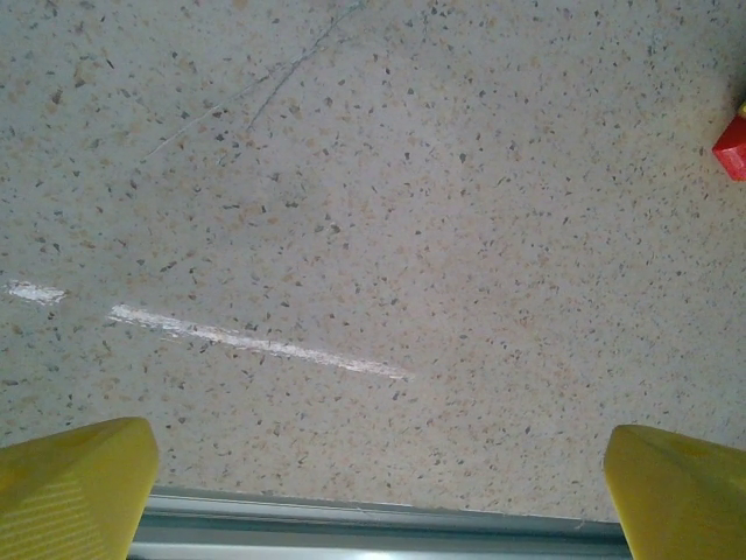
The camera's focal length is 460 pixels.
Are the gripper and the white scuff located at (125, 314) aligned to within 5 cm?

No

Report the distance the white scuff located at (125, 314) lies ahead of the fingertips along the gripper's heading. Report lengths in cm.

8.6 cm

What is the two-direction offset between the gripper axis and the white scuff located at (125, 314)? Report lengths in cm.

10.2 cm to the left, then 2.2 cm down

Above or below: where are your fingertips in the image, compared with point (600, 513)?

Above

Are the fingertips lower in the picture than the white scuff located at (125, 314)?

Yes

